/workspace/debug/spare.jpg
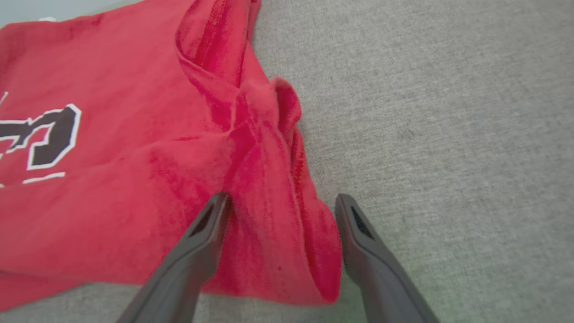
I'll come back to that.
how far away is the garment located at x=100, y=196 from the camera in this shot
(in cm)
12.3cm
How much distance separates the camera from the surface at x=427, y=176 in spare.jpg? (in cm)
10.3cm
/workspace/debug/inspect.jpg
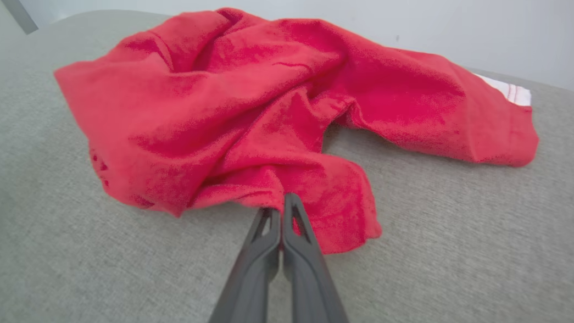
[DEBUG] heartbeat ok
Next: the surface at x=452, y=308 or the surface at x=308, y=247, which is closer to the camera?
the surface at x=308, y=247
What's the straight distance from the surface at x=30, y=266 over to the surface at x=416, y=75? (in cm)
24.1cm
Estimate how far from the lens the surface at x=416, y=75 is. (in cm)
14.8cm
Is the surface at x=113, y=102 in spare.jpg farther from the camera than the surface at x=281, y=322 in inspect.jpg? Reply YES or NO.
YES
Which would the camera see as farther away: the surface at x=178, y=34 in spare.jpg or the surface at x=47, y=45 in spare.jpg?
the surface at x=47, y=45 in spare.jpg
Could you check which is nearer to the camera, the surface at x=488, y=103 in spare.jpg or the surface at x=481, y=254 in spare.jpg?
the surface at x=481, y=254 in spare.jpg
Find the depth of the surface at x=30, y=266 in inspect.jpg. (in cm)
14.5cm
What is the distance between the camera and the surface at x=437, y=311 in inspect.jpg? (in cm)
12.0cm
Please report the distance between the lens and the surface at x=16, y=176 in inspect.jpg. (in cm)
18.6cm
